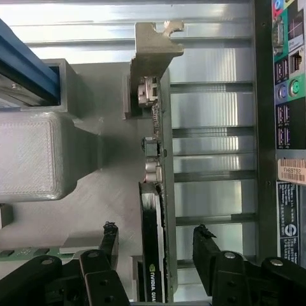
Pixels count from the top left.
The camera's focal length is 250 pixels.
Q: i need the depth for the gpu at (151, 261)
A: 0.143 metres.
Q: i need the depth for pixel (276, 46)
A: 0.202 metres.
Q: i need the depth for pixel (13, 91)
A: 0.135 metres.
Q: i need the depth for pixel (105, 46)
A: 0.220 metres.
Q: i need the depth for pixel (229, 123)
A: 0.228 metres.
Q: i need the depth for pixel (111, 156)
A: 0.216 metres.
